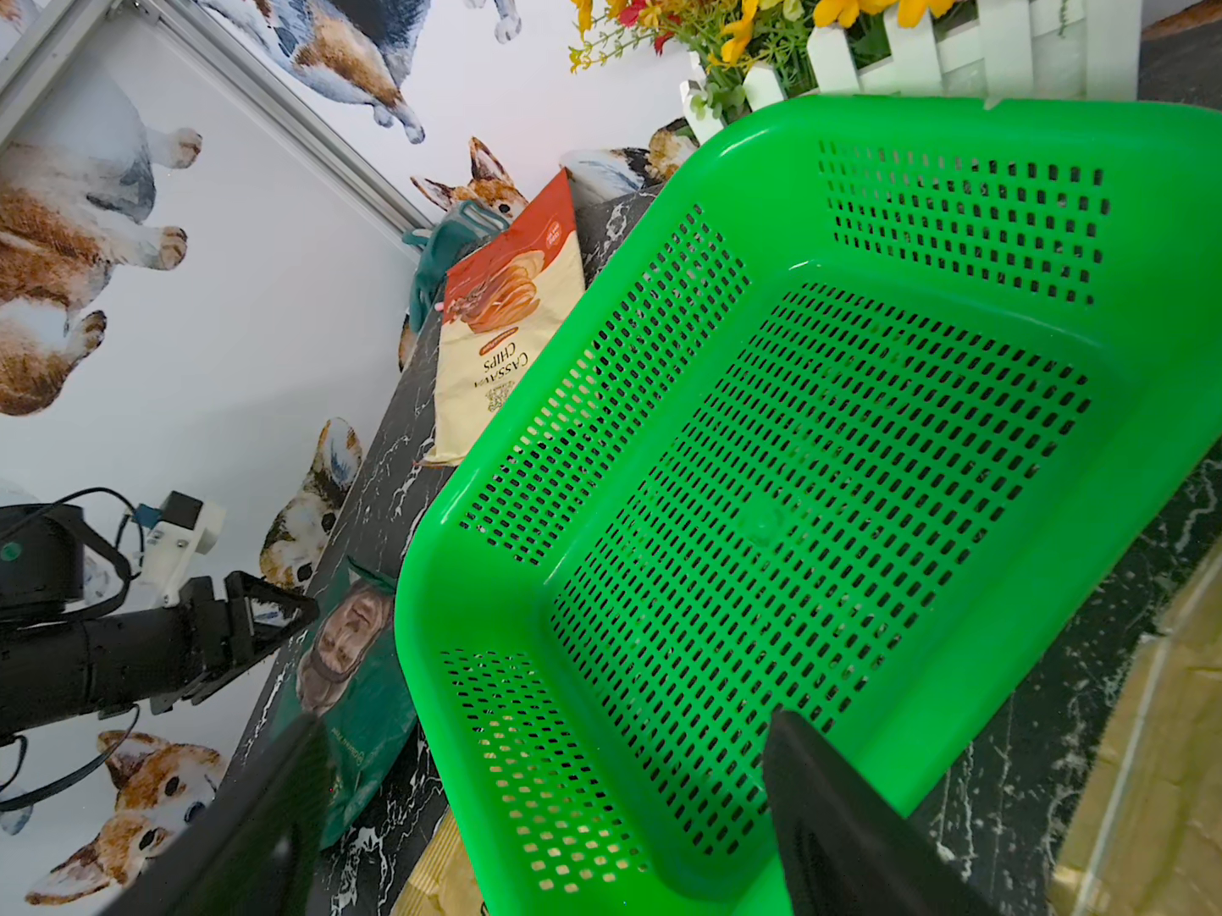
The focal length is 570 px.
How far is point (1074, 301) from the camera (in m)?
0.259
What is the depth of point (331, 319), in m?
0.735
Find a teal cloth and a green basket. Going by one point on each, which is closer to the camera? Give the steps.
Teal cloth: at (467, 226), depth ≈ 74.7 cm
Green basket: at (931, 325), depth ≈ 31.4 cm
Comparison: 31.4 < 74.7
Answer: green basket
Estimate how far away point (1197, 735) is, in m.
0.187
